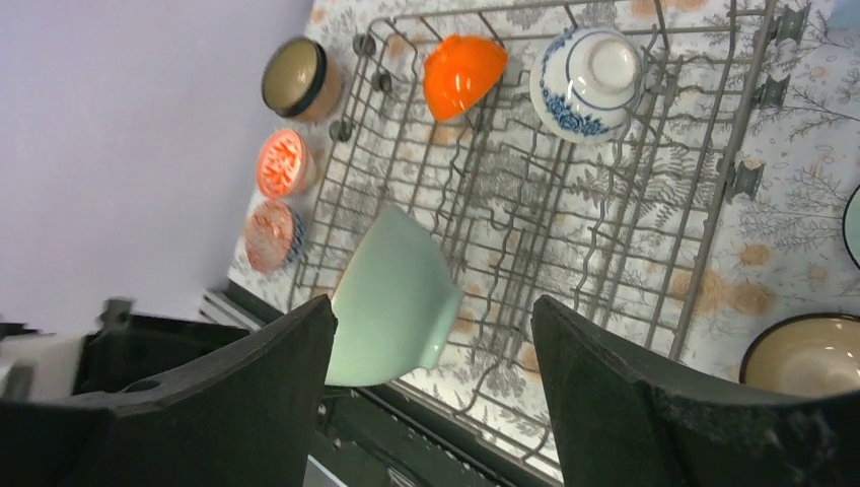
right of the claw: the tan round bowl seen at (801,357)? yes
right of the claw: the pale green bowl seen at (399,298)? no
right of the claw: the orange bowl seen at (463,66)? yes
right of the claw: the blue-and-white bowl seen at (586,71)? yes
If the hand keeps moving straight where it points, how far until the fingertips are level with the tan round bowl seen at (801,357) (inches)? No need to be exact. 3 inches
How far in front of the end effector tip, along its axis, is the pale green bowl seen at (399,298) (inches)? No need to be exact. 2 inches
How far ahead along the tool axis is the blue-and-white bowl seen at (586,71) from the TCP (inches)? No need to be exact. 12 inches
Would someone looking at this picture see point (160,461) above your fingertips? no
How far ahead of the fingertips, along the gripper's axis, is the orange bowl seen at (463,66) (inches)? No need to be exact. 16 inches
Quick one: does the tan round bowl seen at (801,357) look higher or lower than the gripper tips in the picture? lower
